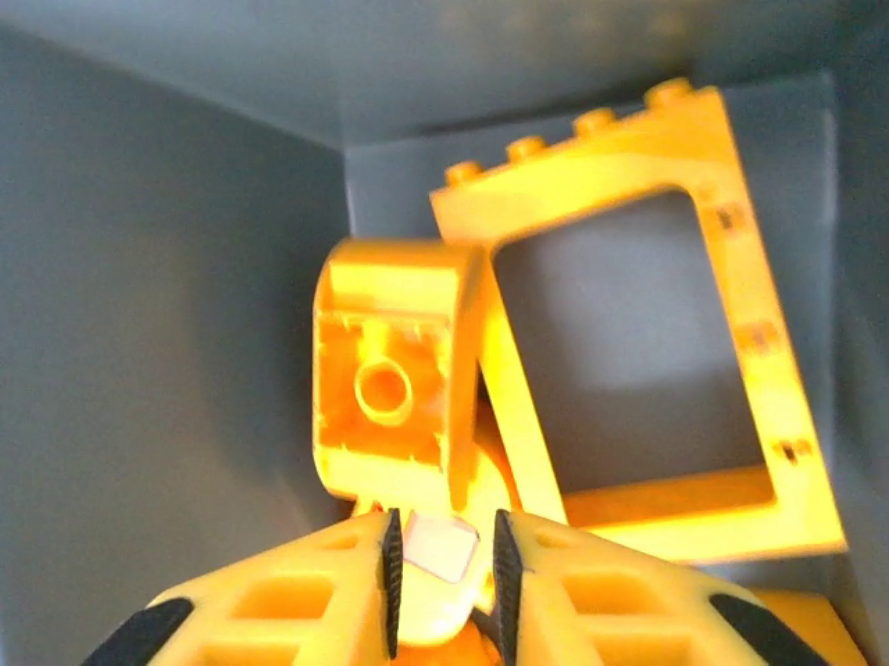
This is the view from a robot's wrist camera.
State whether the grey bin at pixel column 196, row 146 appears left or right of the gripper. Left, that's it.
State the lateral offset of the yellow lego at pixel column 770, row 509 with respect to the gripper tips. Looks like 68 mm right.
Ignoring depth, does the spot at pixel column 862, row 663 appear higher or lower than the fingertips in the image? The spot at pixel column 862, row 663 is lower in the image.
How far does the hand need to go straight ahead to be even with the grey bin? The grey bin: 46 mm.
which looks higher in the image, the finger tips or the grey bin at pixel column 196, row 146 The grey bin at pixel column 196, row 146 is higher in the image.
